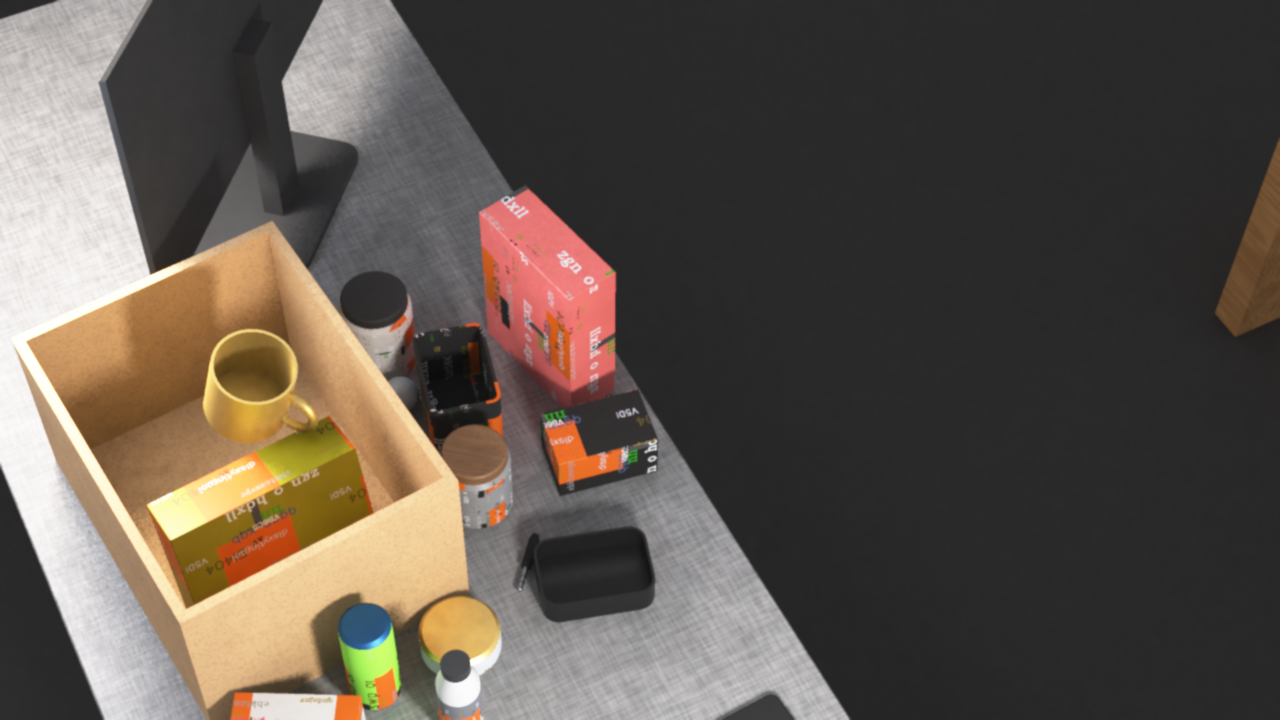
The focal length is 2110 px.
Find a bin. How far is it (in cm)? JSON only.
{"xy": [456, 381], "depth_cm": 242.4}
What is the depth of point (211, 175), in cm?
237.1
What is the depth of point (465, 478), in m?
2.230
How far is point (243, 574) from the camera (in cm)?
217.2
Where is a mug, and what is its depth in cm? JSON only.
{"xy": [253, 387], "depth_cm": 222.1}
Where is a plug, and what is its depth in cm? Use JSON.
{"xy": [527, 560], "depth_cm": 226.9}
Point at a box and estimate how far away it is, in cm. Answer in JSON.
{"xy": [260, 510], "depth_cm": 213.9}
